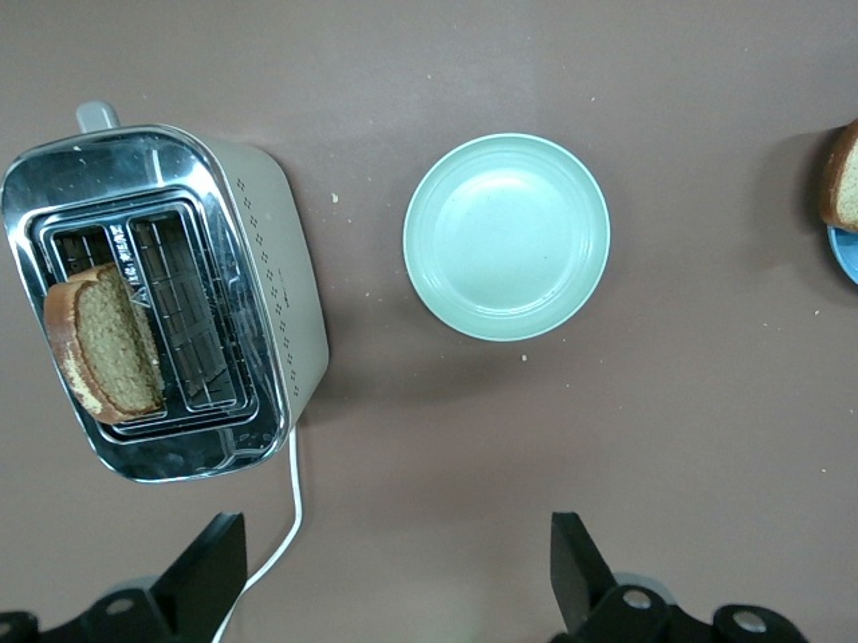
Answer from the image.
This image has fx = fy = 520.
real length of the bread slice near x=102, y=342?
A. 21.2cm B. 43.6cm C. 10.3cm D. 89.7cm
C.

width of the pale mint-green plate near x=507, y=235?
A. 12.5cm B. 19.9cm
B.

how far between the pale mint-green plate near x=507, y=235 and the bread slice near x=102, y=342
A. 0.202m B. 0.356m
B.

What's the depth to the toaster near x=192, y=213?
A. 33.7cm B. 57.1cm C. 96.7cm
A.

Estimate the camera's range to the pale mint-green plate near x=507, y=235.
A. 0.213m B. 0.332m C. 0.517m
C.

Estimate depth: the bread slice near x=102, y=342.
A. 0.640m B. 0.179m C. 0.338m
C.

